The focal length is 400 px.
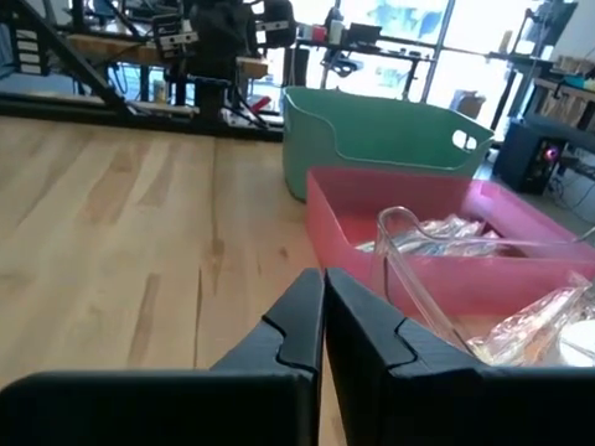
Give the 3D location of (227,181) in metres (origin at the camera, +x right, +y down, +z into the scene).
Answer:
(-0.097, -0.057, 0.557)

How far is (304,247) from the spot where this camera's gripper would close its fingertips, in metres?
0.325

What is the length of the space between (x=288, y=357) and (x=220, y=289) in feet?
0.982

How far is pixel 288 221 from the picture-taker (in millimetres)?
484

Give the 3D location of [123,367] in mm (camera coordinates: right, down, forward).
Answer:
(-115, 95, 264)

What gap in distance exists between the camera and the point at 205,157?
62.1 centimetres

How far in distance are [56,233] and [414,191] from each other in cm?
40.0

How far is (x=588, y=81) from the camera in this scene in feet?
10.301

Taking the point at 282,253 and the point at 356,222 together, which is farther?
the point at 356,222

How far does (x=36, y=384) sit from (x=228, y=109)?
0.745m

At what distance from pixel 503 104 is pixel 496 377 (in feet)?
15.599

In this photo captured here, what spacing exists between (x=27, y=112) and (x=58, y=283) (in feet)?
1.542

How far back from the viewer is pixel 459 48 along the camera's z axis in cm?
424.4

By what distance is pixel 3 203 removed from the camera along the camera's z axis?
16.36 inches

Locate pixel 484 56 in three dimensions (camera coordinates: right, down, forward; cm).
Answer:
(192.2, -171.9, 414.7)

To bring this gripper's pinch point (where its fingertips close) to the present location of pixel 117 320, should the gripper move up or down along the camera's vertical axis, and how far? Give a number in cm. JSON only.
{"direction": "down", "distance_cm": 5.5}

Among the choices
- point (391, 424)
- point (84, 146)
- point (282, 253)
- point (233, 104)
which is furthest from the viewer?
point (233, 104)

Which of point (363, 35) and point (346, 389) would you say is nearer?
point (346, 389)

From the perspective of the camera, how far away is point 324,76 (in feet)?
14.866

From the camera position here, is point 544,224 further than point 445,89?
No

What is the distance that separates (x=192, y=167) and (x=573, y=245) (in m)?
0.471

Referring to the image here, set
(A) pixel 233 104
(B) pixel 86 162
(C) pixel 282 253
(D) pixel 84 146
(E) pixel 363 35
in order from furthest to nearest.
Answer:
(E) pixel 363 35 → (A) pixel 233 104 → (D) pixel 84 146 → (B) pixel 86 162 → (C) pixel 282 253

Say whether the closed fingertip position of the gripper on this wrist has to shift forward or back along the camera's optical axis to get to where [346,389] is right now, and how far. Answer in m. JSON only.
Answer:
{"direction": "back", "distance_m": 0.023}

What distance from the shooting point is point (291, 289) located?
91 mm

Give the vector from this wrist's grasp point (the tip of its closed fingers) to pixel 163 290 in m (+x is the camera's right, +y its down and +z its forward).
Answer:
(-0.122, 0.039, 0.228)

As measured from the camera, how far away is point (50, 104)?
67.3 centimetres

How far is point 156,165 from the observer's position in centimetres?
56.7
